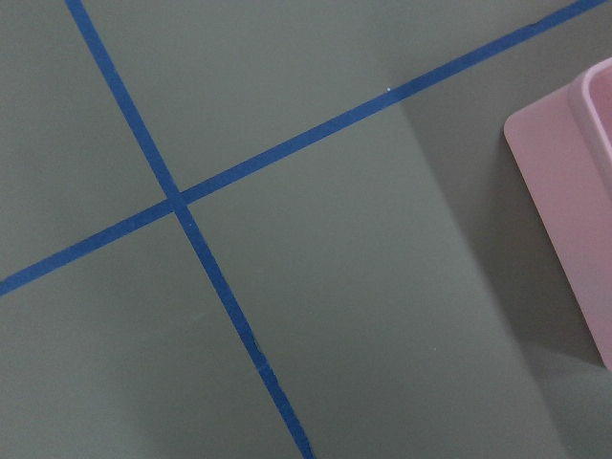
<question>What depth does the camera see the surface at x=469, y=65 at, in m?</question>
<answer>I'd estimate 0.339 metres.</answer>
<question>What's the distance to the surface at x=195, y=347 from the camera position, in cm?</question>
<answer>The camera is 33.0 centimetres from the surface at x=195, y=347.</answer>
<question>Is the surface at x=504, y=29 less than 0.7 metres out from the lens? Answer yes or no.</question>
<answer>yes</answer>
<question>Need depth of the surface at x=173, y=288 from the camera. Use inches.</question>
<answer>That's 12.9 inches.</answer>
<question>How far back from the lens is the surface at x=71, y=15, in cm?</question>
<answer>The surface at x=71, y=15 sits about 30.9 centimetres away.</answer>
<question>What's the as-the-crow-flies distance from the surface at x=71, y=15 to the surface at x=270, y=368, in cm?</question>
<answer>Around 29.1 centimetres, point to point.</answer>
